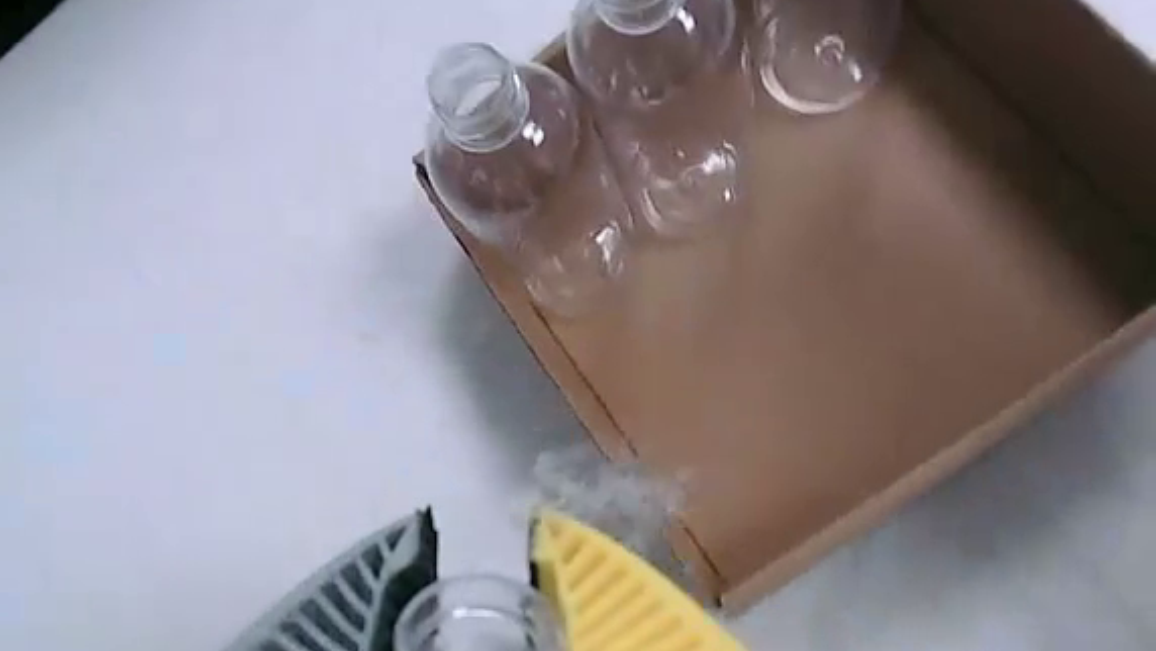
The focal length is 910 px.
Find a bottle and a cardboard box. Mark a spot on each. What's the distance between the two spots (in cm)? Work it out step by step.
Bottle: at (655, 47), depth: about 20.7 cm
Cardboard box: at (938, 263), depth: about 27.3 cm
Offset across the image: about 10.3 cm
Depth offset = 27.3 - 20.7 = 6.6 cm
Straight-line distance = sqrt(offset across the image^2 + depth offset^2) = sqrt(10.3^2 + 6.6^2) = 12.2 cm
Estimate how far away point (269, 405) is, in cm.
32.3
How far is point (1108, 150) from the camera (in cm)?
23.8
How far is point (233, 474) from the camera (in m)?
0.321
